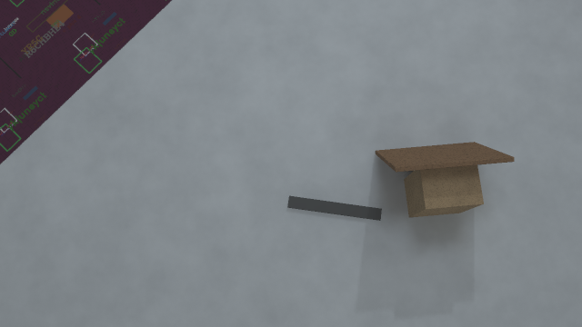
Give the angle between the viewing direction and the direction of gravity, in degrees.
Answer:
12 deg
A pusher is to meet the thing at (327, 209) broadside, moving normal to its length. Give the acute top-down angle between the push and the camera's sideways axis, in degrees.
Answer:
81 deg
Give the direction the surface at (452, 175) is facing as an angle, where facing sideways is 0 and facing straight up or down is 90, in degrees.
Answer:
90 deg
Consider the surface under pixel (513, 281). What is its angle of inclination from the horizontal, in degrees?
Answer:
0 deg
